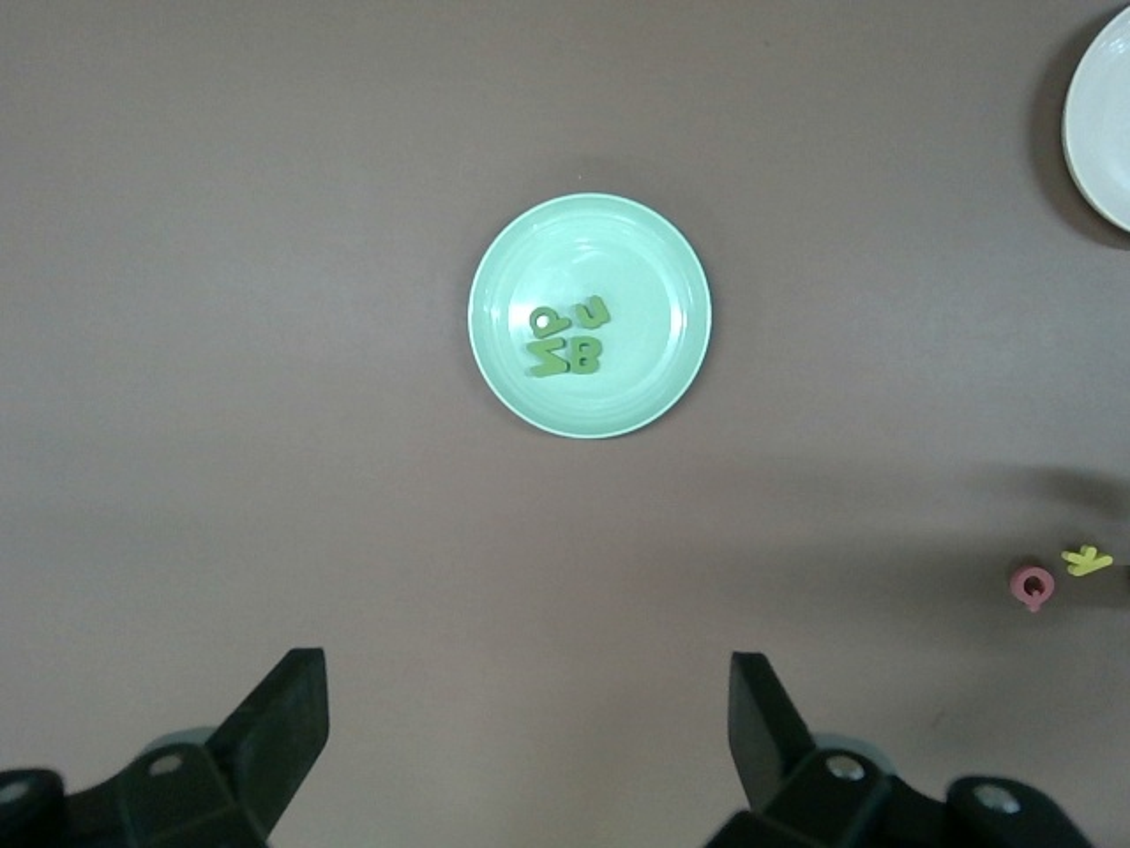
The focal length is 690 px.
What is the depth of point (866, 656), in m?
0.604
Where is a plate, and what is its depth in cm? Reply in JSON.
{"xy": [590, 295], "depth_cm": 58.1}
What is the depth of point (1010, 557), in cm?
59.1
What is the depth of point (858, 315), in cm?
57.8
